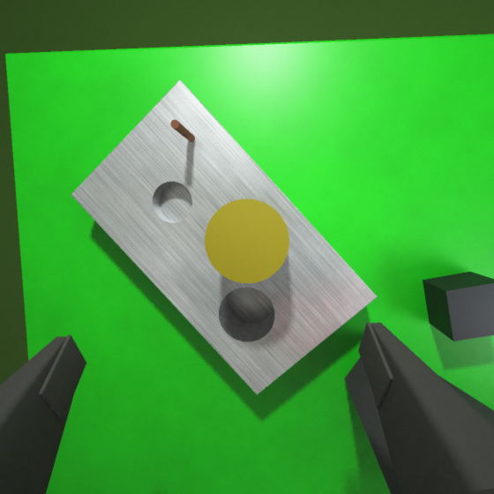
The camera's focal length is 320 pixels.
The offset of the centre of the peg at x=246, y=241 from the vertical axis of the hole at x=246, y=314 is 5cm.
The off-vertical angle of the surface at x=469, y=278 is 0°.
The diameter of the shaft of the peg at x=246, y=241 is 4cm.
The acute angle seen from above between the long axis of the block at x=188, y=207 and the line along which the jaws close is 50°.
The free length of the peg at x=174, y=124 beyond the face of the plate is 3cm.
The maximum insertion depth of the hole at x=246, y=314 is 3cm.
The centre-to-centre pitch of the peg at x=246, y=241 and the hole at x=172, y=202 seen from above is 6cm.
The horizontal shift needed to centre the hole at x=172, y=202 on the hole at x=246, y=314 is 9cm.
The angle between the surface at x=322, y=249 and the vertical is 90°.
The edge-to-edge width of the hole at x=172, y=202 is 3cm.
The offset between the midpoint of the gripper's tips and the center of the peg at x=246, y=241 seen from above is 3cm.
